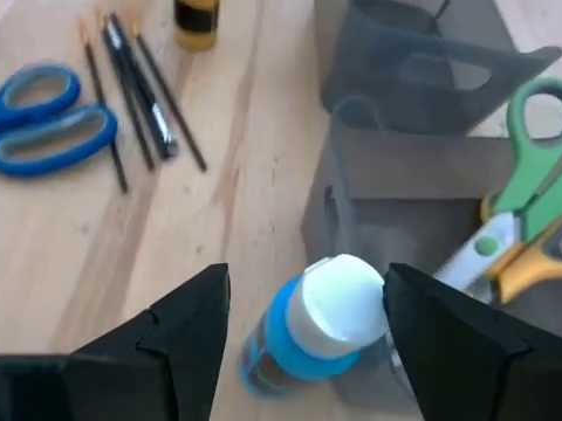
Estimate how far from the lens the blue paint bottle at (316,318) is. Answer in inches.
From the lens, the blue paint bottle at (316,318) is about 4.0 in away.
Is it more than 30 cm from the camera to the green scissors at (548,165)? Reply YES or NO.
NO.
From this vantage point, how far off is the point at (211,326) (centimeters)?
From the viewpoint of this photo, the point at (211,326) is 8.4 cm away.
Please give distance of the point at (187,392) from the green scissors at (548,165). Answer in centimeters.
The estimated distance from the green scissors at (548,165) to the point at (187,392) is 22.2 cm.
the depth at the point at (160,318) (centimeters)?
Measured from the camera, the point at (160,318) is 7.0 cm away.
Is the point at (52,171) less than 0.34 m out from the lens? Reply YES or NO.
YES.
